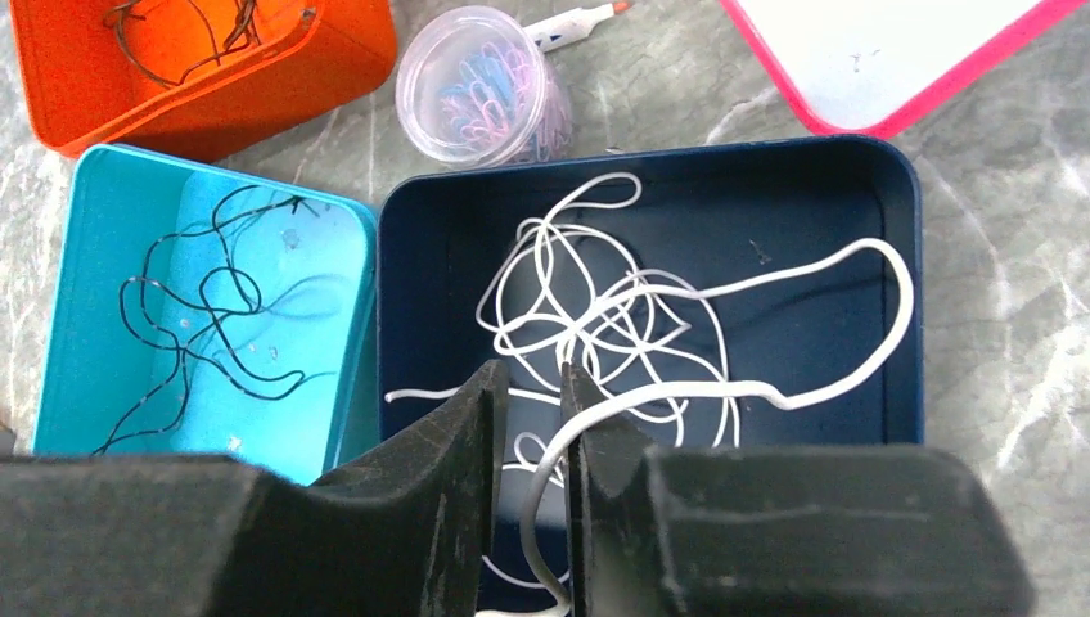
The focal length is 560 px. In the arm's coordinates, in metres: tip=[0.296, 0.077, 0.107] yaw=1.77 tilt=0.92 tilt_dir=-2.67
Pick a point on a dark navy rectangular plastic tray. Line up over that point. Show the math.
Dark navy rectangular plastic tray: pixel (751, 208)
Spot straight below the gripper: (618, 350)
Offset right in the picture ≈ 0.055 m
Offset up in the picture ≈ 0.058 m
Picture right, in the arm's axes = (cos(yaw), sin(yaw)) = (cos(1.77), sin(1.77)) = (-0.198, 0.980)
Picture up, in the arm's axes = (-sin(yaw), cos(yaw)) = (-0.980, -0.198)
Move = offset right * picture right + offset up * picture up = 0.055 * (-0.198, 0.980) + 0.058 * (-0.980, -0.198) = (-0.068, 0.042) m
Target = tip + move = (0.296, 0.077) + (-0.068, 0.042) = (0.228, 0.119) m
Distance to move = sqrt((-0.068)^2 + 0.042^2) = 0.080 m
Lined up to begin with (within 0.02 m)? 0.080 >= 0.02, so no
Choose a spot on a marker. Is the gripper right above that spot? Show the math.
Marker: pixel (566, 28)
Spot straight below the gripper: (618, 350)
Offset right in the picture ≈ -0.022 m
Offset up in the picture ≈ 0.140 m
Picture right, in the arm's axes = (cos(yaw), sin(yaw)) = (cos(1.77), sin(1.77)) = (-0.198, 0.980)
Picture up, in the arm's axes = (-sin(yaw), cos(yaw)) = (-0.980, -0.198)
Move = offset right * picture right + offset up * picture up = -0.022 * (-0.198, 0.980) + 0.140 * (-0.980, -0.198) = (-0.133, -0.049) m
Target = tip + move = (0.296, 0.077) + (-0.133, -0.049) = (0.163, 0.028) m
Distance to move = sqrt((-0.133)^2 + (-0.049)^2) = 0.142 m
Lined up (within 0.02 m)? 0.142 >= 0.02, so no
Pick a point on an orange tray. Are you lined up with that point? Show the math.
Orange tray: pixel (319, 63)
Spot straight below the gripper: (618, 350)
Offset right in the picture ≈ -0.129 m
Offset up in the picture ≈ 0.128 m
Picture right, in the arm's axes = (cos(yaw), sin(yaw)) = (cos(1.77), sin(1.77)) = (-0.198, 0.980)
Picture up, in the arm's axes = (-sin(yaw), cos(yaw)) = (-0.980, -0.198)
Move = offset right * picture right + offset up * picture up = -0.129 * (-0.198, 0.980) + 0.128 * (-0.980, -0.198) = (-0.100, -0.152) m
Target = tip + move = (0.296, 0.077) + (-0.100, -0.152) = (0.196, -0.075) m
Distance to move = sqrt((-0.100)^2 + (-0.152)^2) = 0.182 m
Lined up (within 0.02 m)? 0.182 >= 0.02, so no
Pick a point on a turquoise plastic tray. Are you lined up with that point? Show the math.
Turquoise plastic tray: pixel (145, 193)
Spot straight below the gripper: (618, 350)
Offset right in the picture ≈ -0.260 m
Offset up in the picture ≈ 0.081 m
Picture right, in the arm's axes = (cos(yaw), sin(yaw)) = (cos(1.77), sin(1.77)) = (-0.198, 0.980)
Picture up, in the arm's axes = (-sin(yaw), cos(yaw)) = (-0.980, -0.198)
Move = offset right * picture right + offset up * picture up = -0.260 * (-0.198, 0.980) + 0.081 * (-0.980, -0.198) = (-0.028, -0.271) m
Target = tip + move = (0.296, 0.077) + (-0.028, -0.271) = (0.268, -0.194) m
Distance to move = sqrt((-0.028)^2 + (-0.271)^2) = 0.272 m
Lined up (within 0.02 m)? 0.272 >= 0.02, so no
